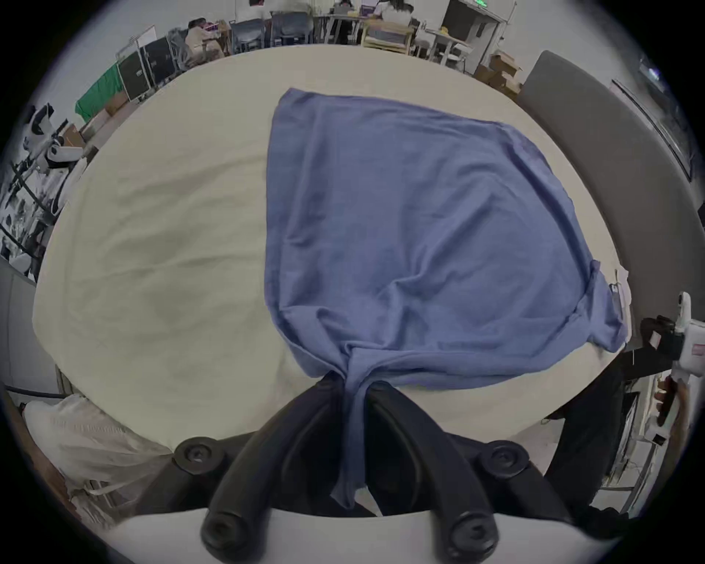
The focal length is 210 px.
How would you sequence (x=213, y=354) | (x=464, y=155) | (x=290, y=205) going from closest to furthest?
1. (x=213, y=354)
2. (x=290, y=205)
3. (x=464, y=155)

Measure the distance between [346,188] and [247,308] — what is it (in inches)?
6.34

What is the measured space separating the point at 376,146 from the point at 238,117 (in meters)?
0.260

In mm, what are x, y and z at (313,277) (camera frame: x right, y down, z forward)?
(-35, -5, 186)

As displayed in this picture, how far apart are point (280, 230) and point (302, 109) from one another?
0.248 m

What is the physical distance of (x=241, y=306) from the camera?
0.175 metres

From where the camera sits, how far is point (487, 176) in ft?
0.850

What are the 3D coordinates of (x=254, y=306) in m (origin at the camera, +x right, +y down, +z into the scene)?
(-0.090, 0.022, 0.177)

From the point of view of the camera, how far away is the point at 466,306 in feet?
0.669

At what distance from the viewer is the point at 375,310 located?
0.616 feet

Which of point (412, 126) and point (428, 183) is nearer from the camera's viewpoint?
point (428, 183)

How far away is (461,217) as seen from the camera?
0.719 feet

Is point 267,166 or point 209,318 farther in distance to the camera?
point 267,166

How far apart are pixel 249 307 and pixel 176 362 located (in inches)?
3.95

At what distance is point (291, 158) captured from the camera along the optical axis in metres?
0.231

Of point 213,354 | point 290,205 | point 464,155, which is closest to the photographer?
point 213,354

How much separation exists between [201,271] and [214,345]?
0.251ft

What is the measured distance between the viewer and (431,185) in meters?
0.231

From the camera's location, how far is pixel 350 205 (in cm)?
21.3

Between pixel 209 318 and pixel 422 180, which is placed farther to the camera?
pixel 422 180

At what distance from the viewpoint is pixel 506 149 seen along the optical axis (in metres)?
0.301

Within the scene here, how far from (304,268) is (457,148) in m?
0.318

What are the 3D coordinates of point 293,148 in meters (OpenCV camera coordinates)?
(-0.079, -0.180, 0.236)
